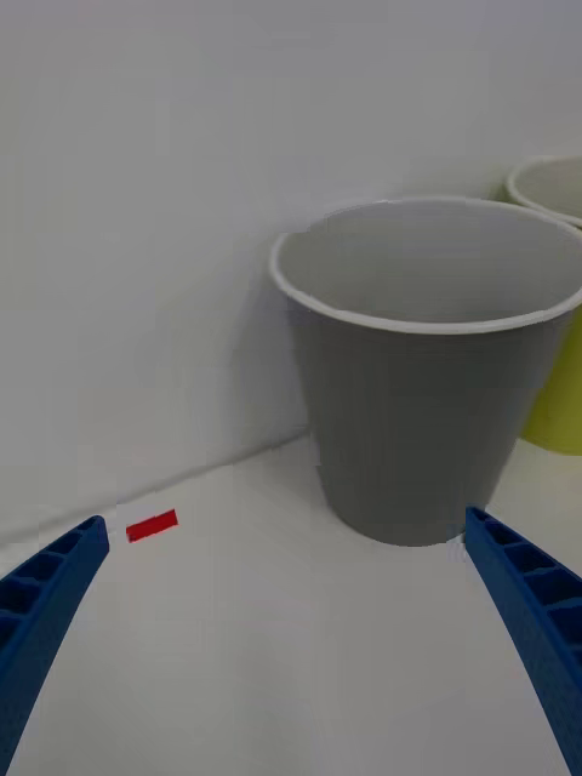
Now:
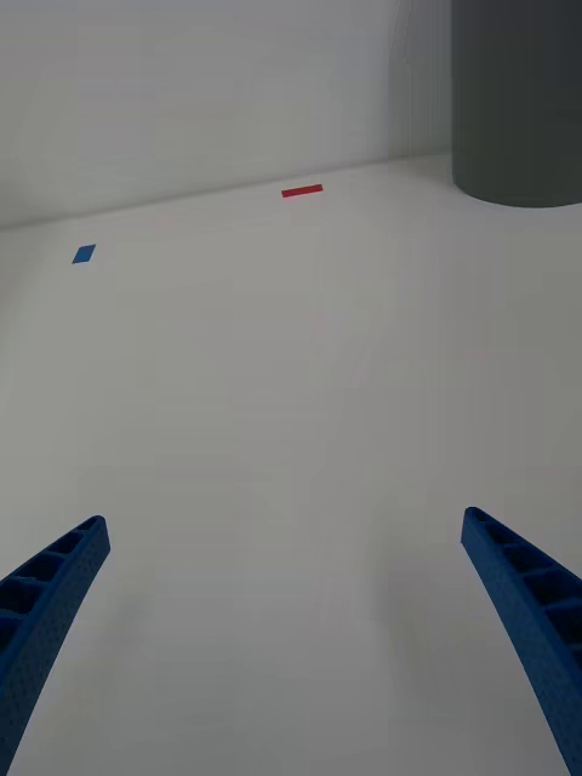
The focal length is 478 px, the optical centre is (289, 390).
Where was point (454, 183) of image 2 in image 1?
[323, 500]
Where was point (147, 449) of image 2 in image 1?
out of view
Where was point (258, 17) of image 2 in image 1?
[63, 377]
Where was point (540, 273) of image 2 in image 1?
[457, 688]
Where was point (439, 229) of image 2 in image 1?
[327, 602]
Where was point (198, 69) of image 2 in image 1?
out of view
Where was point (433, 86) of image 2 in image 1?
[279, 392]
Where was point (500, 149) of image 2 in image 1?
[374, 505]
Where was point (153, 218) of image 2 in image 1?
out of view
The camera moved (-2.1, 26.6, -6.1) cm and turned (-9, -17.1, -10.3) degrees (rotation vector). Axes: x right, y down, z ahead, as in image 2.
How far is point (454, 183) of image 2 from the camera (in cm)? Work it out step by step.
Same point in image 1: (323, 500)
Lens distortion: small
Corrected for the turn = (323, 500) rotated by (9, 17.1, 10.3) degrees = (456, 445)
Disparity in y = 445 - 183 = 262 px
Pixels from centre = 445 - 390 = 55 px
Depth = (focal length × move down - pixels from centre × move ahead) / disparity = (478 × 26.6 - 55 × (-6.1)) / 262 = (12714.8 - (-335.5)) / 262 = 13050.3 / 262 = 49.8 cm
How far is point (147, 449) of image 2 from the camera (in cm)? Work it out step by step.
Same point in image 1: out of view, so can't triangulate
Estimated depth ≈ 29.1 cm
